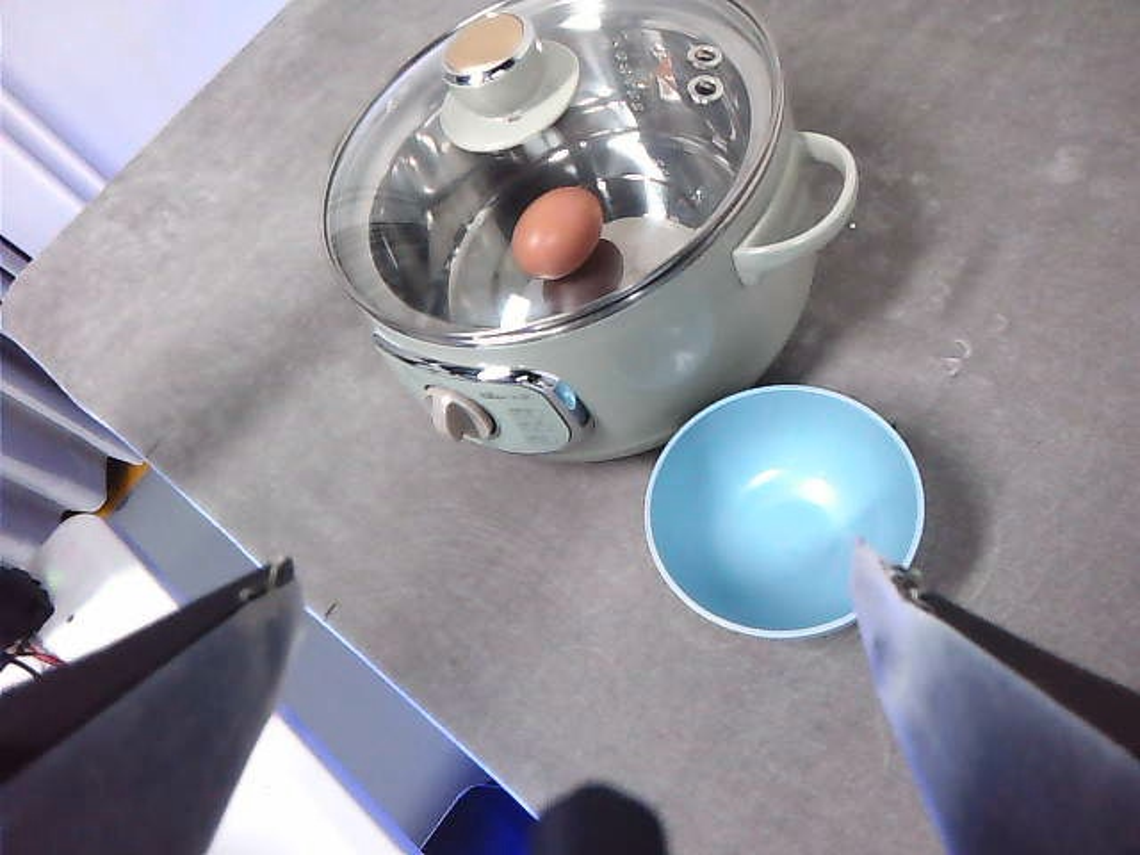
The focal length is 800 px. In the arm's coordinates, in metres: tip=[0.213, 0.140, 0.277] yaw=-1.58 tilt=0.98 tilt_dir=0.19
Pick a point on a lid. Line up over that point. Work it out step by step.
Lid: pixel (677, 127)
Where the gripper would land: (753, 814)
Offset right in the picture ~ 0.004 m
Offset up in the picture ~ 0.338 m
Picture right, in the arm's axes = (cos(yaw), sin(yaw)) = (cos(-1.58), sin(-1.58)) = (-0.009, -1.000)
Picture up, in the arm's axes = (-sin(yaw), cos(yaw)) = (1.000, -0.009)
Move = offset right * picture right + offset up * picture up = 0.004 * (-0.009, -1.000) + 0.338 * (1.000, -0.009) = (0.338, -0.007) m
Target = tip + move = (0.213, 0.140) + (0.338, -0.007) = (0.551, 0.133) m
Distance to move = sqrt(0.338**2 + (-0.007)**2) = 0.338 m
Lined up before moving (within 0.02 m)? 0.338 >= 0.02, so no
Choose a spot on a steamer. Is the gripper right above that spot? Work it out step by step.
Steamer: pixel (606, 339)
Where the gripper would land: (753, 814)
Offset right in the picture ~ -0.031 m
Offset up in the picture ~ 0.169 m
Picture right, in the arm's axes = (cos(yaw), sin(yaw)) = (cos(-1.58), sin(-1.58)) = (-0.009, -1.000)
Picture up, in the arm's axes = (-sin(yaw), cos(yaw)) = (1.000, -0.009)
Move = offset right * picture right + offset up * picture up = -0.031 * (-0.009, -1.000) + 0.169 * (1.000, -0.009) = (0.169, 0.029) m
Target = tip + move = (0.213, 0.140) + (0.169, 0.029) = (0.382, 0.169) m
Distance to move = sqrt(0.169**2 + 0.029**2) = 0.171 m
Lined up (within 0.02 m)? 0.171 >= 0.02, so no
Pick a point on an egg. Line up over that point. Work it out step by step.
Egg: pixel (556, 230)
Where the gripper would land: (753, 814)
Offset right in the picture ~ -0.066 m
Offset up in the picture ~ 0.275 m
Picture right, in the arm's axes = (cos(yaw), sin(yaw)) = (cos(-1.58), sin(-1.58)) = (-0.009, -1.000)
Picture up, in the arm's axes = (-sin(yaw), cos(yaw)) = (1.000, -0.009)
Move = offset right * picture right + offset up * picture up = -0.066 * (-0.009, -1.000) + 0.275 * (1.000, -0.009) = (0.276, 0.064) m
Target = tip + move = (0.213, 0.140) + (0.276, 0.064) = (0.489, 0.204) m
Distance to move = sqrt(0.276**2 + 0.064**2) = 0.283 m
Lined up before moving (within 0.02 m)? 0.283 >= 0.02, so no
